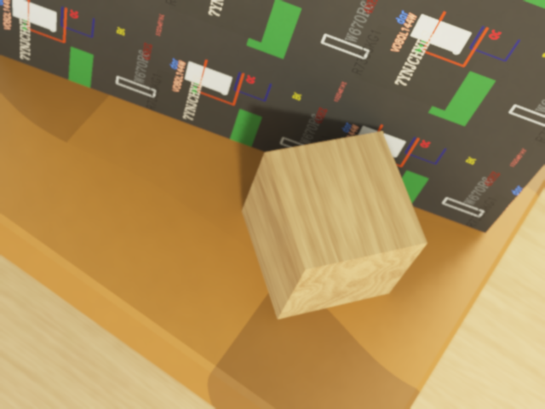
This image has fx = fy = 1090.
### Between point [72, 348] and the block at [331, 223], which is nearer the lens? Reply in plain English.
The block at [331, 223] is closer to the camera.

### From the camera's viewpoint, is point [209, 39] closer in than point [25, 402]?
yes

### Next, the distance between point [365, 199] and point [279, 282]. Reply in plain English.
39 millimetres

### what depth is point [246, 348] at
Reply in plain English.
That's 350 millimetres.

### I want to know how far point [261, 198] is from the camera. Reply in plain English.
I'd estimate 348 millimetres.

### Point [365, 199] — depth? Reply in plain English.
I'd say 336 millimetres.

